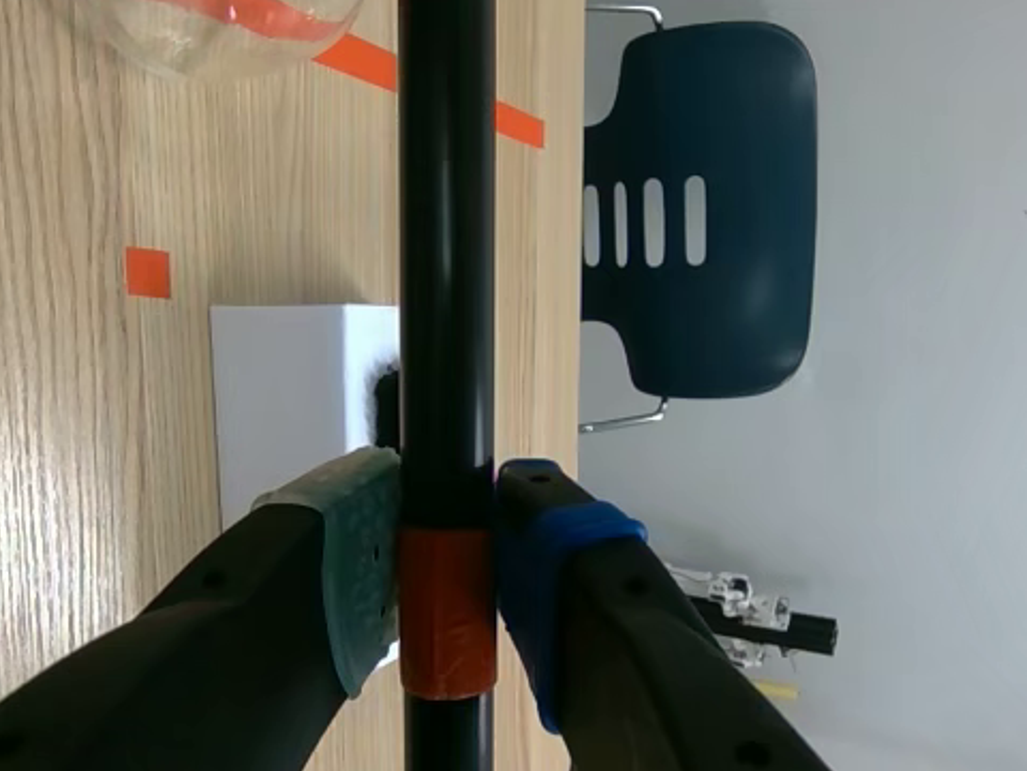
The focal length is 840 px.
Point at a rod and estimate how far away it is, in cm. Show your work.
Position in the image: (448, 277)
Edges: (400, 469), (492, 468)
Size in the image = sqrt((492 - 400)^2 + (469 - 468)^2) = 92 px
True size ≈ 1.3 cm
Distance = focal length * true size / size in the image = 840 * 1.3 / 92 = 11.9 cm
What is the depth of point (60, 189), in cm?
29.8
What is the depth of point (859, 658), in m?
2.104
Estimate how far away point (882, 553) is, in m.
1.778
